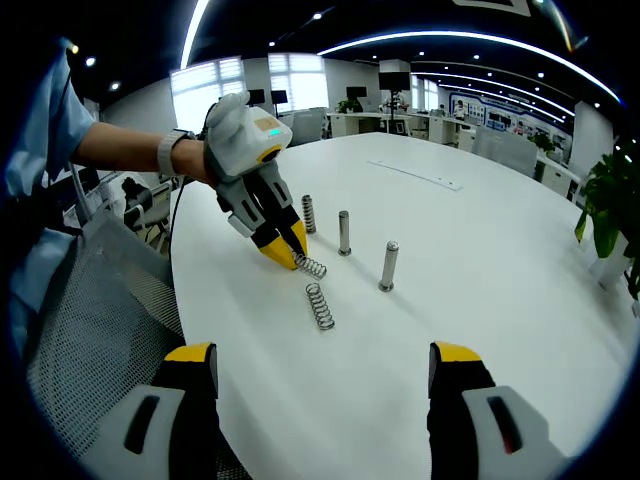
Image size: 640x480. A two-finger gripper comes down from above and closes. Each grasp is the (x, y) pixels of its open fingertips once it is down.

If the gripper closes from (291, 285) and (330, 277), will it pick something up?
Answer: No

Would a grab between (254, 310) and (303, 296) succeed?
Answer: No

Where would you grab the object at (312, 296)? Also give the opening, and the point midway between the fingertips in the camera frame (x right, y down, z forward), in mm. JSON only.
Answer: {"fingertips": [[291, 310], [341, 290]], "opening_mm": 59, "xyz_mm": [-8, 57, 220]}

